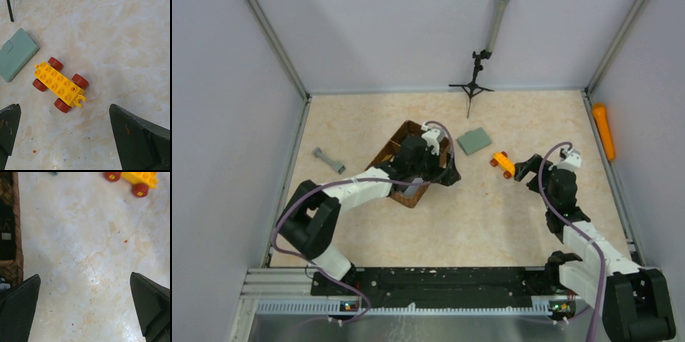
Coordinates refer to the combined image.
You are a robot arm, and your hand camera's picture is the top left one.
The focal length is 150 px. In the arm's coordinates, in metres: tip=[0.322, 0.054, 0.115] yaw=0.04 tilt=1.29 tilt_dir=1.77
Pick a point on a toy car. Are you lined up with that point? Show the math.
Toy car: pixel (60, 84)
Where the gripper would land if lowered vertically: (96, 121)
Offset right in the picture ~ -0.044 m
Offset up in the picture ~ 0.058 m
Picture right, in the arm's axes = (cos(yaw), sin(yaw)) = (cos(0.04), sin(0.04)) = (0.999, 0.040)
Picture up, in the arm's axes = (-sin(yaw), cos(yaw)) = (-0.040, 0.999)
Move = offset right * picture right + offset up * picture up = -0.044 * (0.999, 0.040) + 0.058 * (-0.040, 0.999) = (-0.046, 0.056) m
New position = tip + move = (0.322, 0.054) + (-0.046, 0.056) = (0.276, 0.110) m
Length of the move = sqrt((-0.046)**2 + 0.056**2) = 0.072 m
Lined up (within 0.02 m)? 0.072 >= 0.02, so no
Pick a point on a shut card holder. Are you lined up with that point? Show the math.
Shut card holder: pixel (14, 53)
Where the gripper would land if lowered vertically: (96, 121)
Offset right in the picture ~ -0.163 m
Offset up in the picture ~ 0.155 m
Picture right, in the arm's axes = (cos(yaw), sin(yaw)) = (cos(0.04), sin(0.04)) = (0.999, 0.040)
Picture up, in the arm's axes = (-sin(yaw), cos(yaw)) = (-0.040, 0.999)
Move = offset right * picture right + offset up * picture up = -0.163 * (0.999, 0.040) + 0.155 * (-0.040, 0.999) = (-0.169, 0.148) m
New position = tip + move = (0.322, 0.054) + (-0.169, 0.148) = (0.153, 0.202) m
Length of the move = sqrt((-0.169)**2 + 0.148**2) = 0.225 m
Lined up (within 0.02 m)? 0.225 >= 0.02, so no
